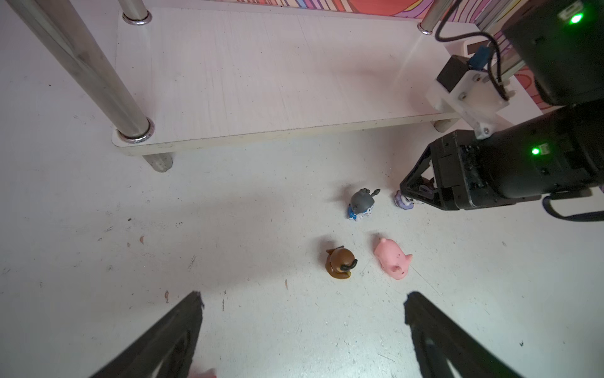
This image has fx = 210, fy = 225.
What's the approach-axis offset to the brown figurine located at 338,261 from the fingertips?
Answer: 0.104 m
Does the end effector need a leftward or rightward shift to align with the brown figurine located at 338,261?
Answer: right
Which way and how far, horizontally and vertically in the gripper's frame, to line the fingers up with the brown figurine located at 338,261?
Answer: right by 0.037 m / down by 0.082 m
